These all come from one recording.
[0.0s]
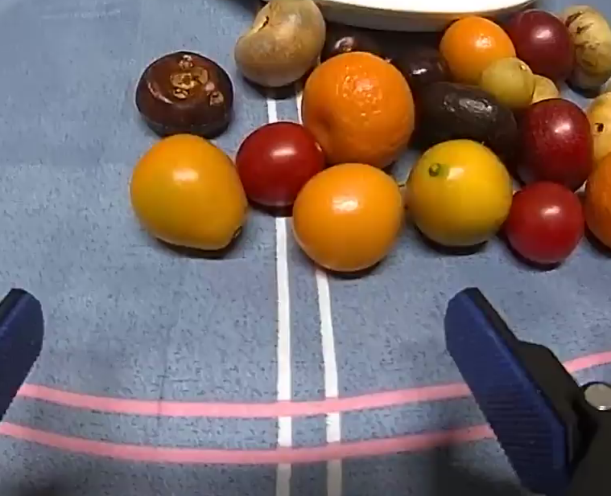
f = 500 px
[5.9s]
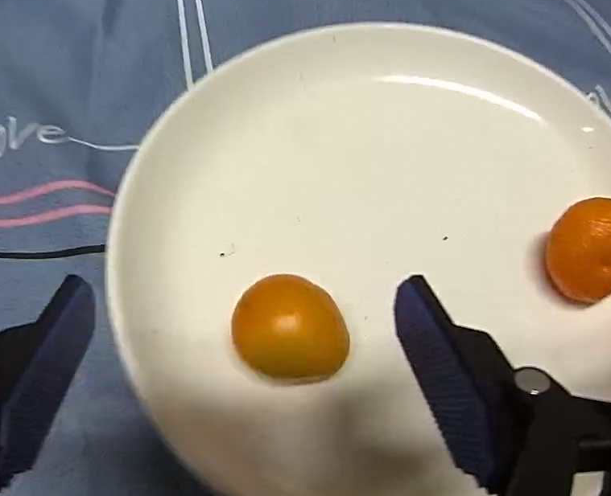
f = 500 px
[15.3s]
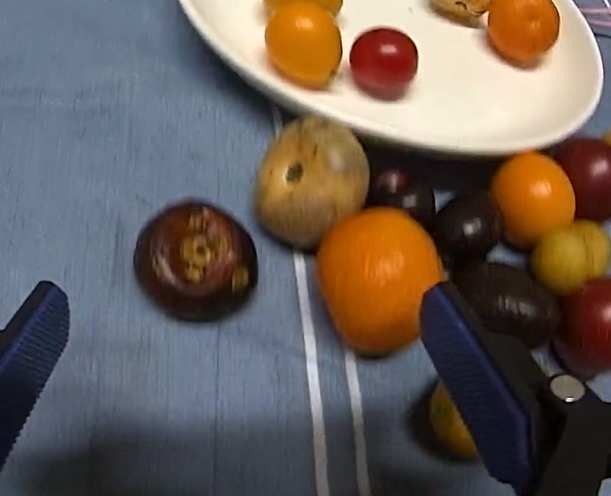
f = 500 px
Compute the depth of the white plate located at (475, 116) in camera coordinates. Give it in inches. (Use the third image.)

9

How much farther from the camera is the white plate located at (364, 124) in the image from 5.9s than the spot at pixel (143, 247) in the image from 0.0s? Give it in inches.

3

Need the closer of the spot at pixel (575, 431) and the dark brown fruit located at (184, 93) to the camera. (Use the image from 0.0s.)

spot at pixel (575, 431)

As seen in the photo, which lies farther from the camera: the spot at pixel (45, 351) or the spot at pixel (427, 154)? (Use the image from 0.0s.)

spot at pixel (427, 154)

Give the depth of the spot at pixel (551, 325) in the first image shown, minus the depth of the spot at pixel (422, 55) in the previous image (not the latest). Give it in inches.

-4

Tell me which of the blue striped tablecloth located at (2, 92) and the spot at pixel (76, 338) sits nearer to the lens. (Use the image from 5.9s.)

spot at pixel (76, 338)

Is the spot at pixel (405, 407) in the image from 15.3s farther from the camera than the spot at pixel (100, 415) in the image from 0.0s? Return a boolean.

True

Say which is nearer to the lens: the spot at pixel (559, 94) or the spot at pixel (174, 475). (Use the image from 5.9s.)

spot at pixel (174, 475)

